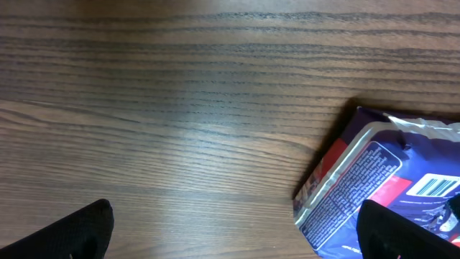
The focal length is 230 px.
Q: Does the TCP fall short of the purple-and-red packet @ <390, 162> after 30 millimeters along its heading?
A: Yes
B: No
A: A
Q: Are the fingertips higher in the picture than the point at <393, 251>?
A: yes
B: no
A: A
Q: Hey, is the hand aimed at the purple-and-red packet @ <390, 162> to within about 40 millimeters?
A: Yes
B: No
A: B
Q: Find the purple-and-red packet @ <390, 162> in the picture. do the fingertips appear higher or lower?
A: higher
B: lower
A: B
